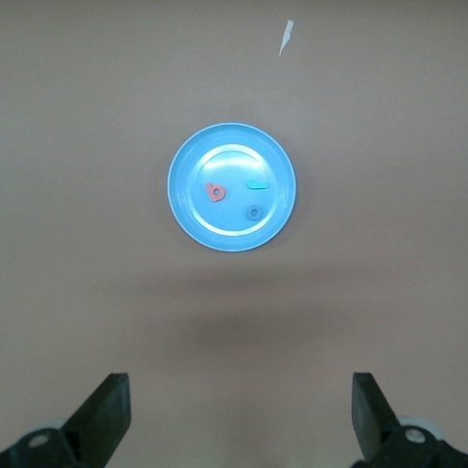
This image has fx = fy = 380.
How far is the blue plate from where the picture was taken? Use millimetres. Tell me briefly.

Roughly 598 millimetres.

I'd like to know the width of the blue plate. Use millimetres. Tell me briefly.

Somewhere near 197 millimetres.

